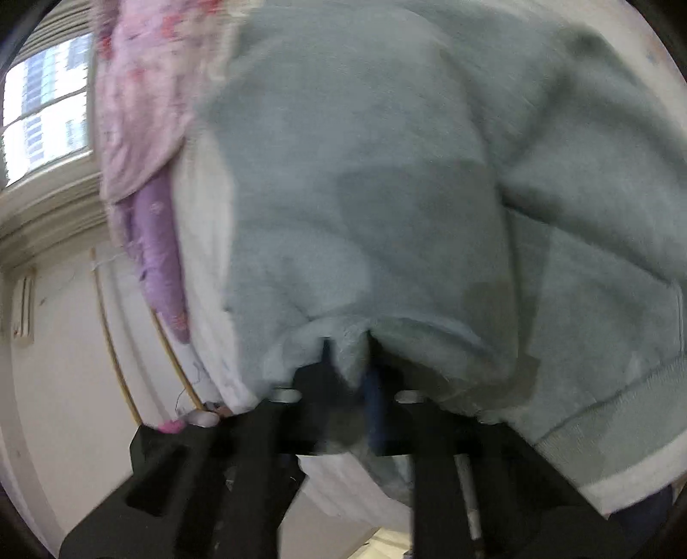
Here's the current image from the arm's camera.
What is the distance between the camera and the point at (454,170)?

Close to 8.3 centimetres.

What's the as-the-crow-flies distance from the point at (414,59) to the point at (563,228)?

About 8.1 centimetres, straight-line.

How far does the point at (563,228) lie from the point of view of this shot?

It's about 6.0 centimetres away.

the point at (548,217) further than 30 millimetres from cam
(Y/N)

Y

